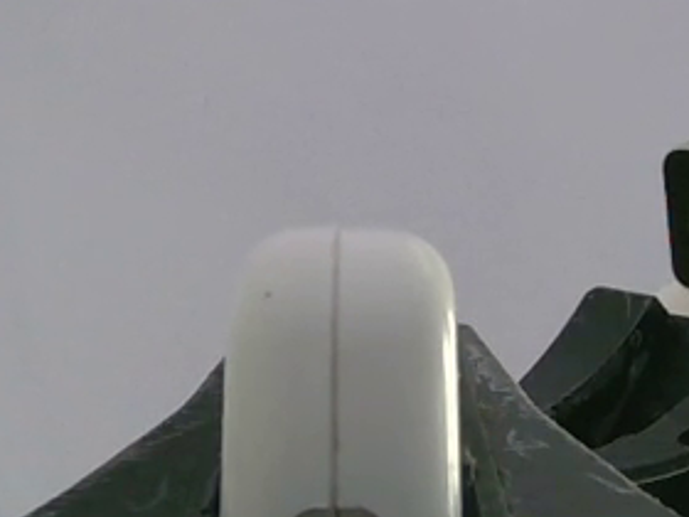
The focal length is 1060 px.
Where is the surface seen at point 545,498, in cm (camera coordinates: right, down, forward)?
(1.6, 1.9, 8.4)

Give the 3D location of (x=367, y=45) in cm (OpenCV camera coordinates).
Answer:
(1.8, -15.9, 78.4)

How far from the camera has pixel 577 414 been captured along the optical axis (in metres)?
0.249

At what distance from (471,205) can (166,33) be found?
259 mm

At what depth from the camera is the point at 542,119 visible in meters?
0.795

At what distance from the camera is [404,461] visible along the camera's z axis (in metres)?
0.069

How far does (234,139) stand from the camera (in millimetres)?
780

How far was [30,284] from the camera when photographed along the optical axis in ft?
2.532

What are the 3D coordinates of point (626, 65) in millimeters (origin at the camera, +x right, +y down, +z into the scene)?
(215, -147, 793)

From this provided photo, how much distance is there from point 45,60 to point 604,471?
728 millimetres

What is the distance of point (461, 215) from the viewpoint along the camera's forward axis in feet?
2.621

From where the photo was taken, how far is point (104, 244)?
77.6 centimetres

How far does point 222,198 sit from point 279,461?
720mm

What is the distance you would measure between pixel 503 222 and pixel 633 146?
116 mm

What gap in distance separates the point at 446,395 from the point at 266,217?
2.359 ft

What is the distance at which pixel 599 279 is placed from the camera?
0.804 m

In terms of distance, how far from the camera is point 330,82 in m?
0.784
